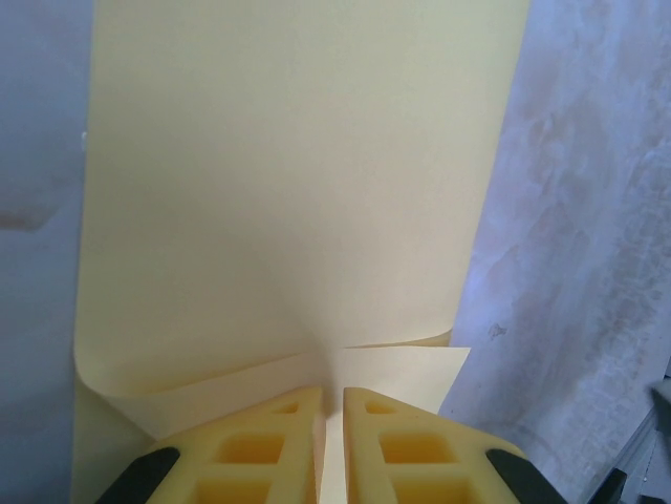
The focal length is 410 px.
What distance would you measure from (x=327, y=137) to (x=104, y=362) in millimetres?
53

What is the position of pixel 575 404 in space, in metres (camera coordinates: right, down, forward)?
(0.147, 0.089, 0.243)

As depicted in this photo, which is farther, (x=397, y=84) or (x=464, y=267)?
(x=464, y=267)

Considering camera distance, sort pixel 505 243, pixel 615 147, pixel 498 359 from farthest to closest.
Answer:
1. pixel 615 147
2. pixel 498 359
3. pixel 505 243

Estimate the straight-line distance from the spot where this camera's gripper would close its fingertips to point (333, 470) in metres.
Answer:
0.024

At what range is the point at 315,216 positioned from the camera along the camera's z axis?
8.0 centimetres

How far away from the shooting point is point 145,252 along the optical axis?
0.200 ft

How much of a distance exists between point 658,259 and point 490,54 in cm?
28.3

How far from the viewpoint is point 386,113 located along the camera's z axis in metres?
0.085

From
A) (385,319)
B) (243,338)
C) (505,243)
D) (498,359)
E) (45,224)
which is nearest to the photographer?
(45,224)

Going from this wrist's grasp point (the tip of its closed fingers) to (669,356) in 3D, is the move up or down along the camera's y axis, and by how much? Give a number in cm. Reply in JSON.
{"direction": "down", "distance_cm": 7.9}

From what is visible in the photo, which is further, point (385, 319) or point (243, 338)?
point (385, 319)

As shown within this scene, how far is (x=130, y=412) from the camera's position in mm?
67

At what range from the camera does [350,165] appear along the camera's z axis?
82 mm

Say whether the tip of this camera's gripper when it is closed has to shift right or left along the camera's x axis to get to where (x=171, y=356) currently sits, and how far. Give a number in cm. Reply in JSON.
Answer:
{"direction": "left", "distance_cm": 2.7}

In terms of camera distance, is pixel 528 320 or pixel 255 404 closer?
pixel 255 404

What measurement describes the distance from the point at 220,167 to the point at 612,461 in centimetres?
47.7

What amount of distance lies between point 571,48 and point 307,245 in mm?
116

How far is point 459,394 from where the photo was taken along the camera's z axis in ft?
0.458

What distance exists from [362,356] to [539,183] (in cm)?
8.9

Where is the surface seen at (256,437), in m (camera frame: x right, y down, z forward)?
(-0.012, 0.031, 0.070)

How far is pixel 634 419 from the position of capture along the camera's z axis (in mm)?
408

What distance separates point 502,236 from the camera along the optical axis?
0.432ft

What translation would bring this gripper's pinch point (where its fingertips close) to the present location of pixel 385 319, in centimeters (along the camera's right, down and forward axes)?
(1.3, -1.8, 0.8)

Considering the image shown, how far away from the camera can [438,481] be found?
57 millimetres

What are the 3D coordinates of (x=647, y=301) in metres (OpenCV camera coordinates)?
(0.238, 0.035, 0.305)

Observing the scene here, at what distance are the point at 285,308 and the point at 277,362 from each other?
0.039 feet
